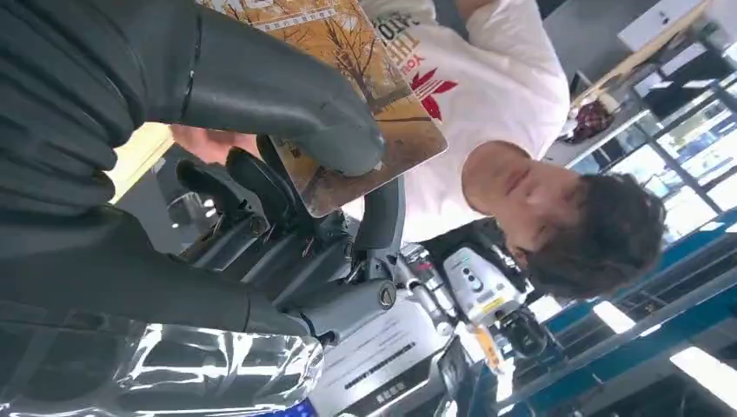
### Is it the spot at (361, 373) or the spot at (451, 317) that's closer to the camera?
1: the spot at (361, 373) 2: the spot at (451, 317)
2

### depth check: the spot at (493, 230) vs the spot at (352, 373), which is farther
1: the spot at (352, 373) 2: the spot at (493, 230)
1

### Distance from the spot at (352, 373) to the spot at (493, 230)?
1: 6.24 m 2: 4.41 m 3: 3.12 m 4: 8.82 m
1

### Under 0.8 m from the camera, the spot at (534, 350)?
1: Yes 2: No
2

### Estimate the camera's range to the spot at (483, 232).
1: 1.18 m 2: 3.31 m 3: 0.70 m 4: 1.97 m
4

### What's the range from the camera to the spot at (495, 334)?
1: 3.69 m 2: 1.87 m 3: 5.18 m 4: 2.63 m
2

